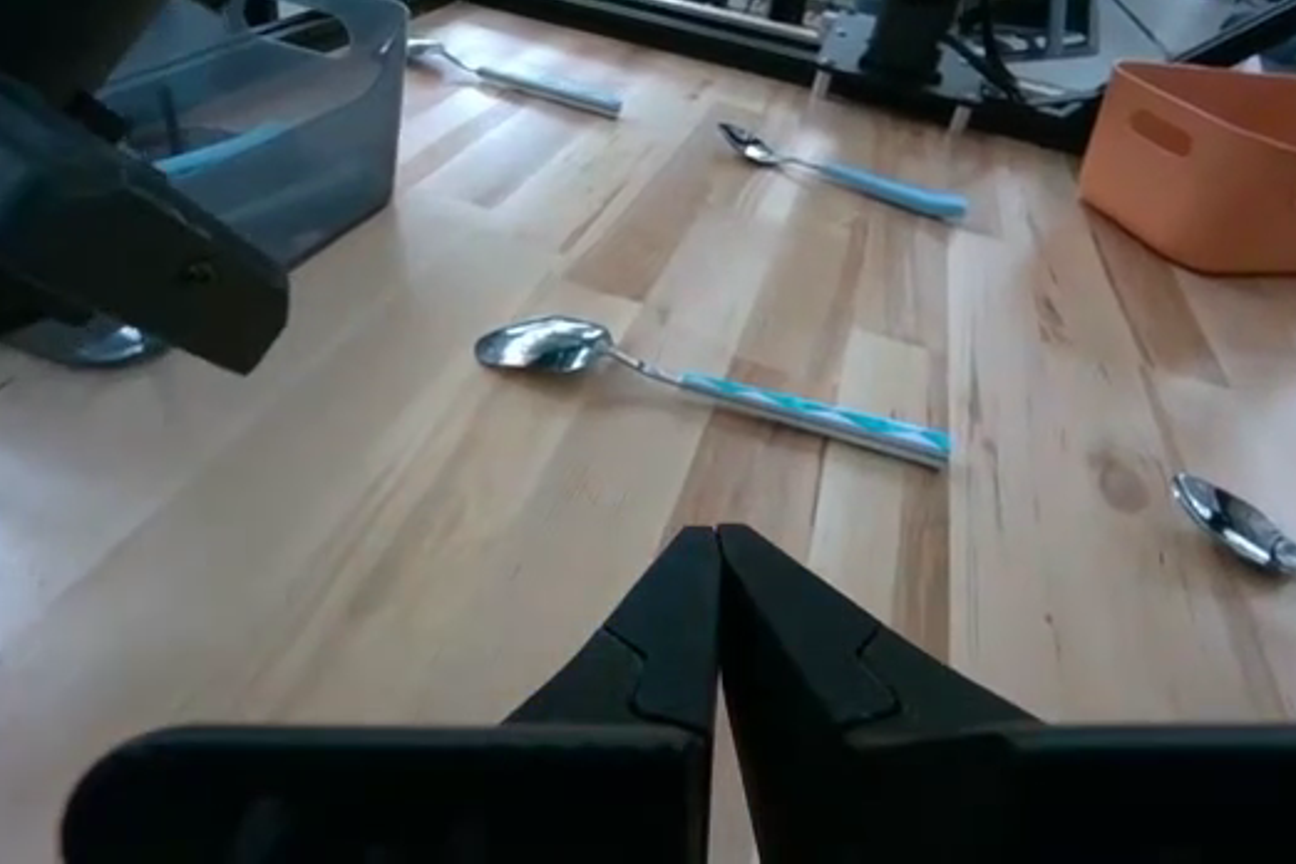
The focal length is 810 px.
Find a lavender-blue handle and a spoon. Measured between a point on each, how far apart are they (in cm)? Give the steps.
Lavender-blue handle: at (904, 440), depth: about 28.5 cm
Spoon: at (552, 343), depth: about 29.7 cm
Difference across the image: about 13.1 cm
Depth difference = 29.7 - 28.5 = 1.2 cm
Distance = sqrt(difference across the image^2 + depth difference^2) = sqrt(13.1^2 + 1.2^2) = 13.2 cm
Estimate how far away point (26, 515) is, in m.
0.213
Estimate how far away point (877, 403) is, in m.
0.315
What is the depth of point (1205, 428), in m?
0.337
